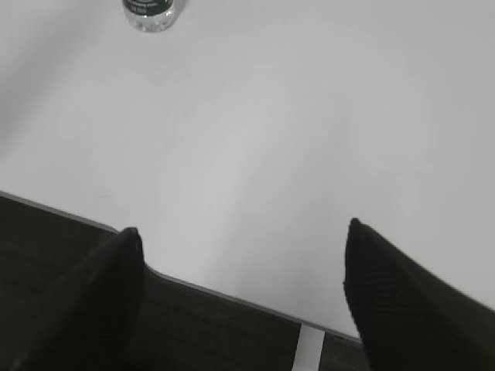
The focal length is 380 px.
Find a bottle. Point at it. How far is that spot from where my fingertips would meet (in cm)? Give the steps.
Where the fingertips would meet: at (245, 250), depth ≈ 12.1 cm
Bottle: at (150, 15), depth ≈ 43.2 cm
Ahead = object depth − fingertip depth = 43.2 − 12.1 = 31.1 cm
Right of the fingertips ≈ -11.0 cm
Down from the fingertips ≈ -20.1 cm
Total distance = √(ahead² + right² + down²) = √(31.1² + (-11.0)² + (-20.1)²) = 38.6 cm
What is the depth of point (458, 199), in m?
0.390
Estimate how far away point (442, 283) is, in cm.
8.6
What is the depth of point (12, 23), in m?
0.440
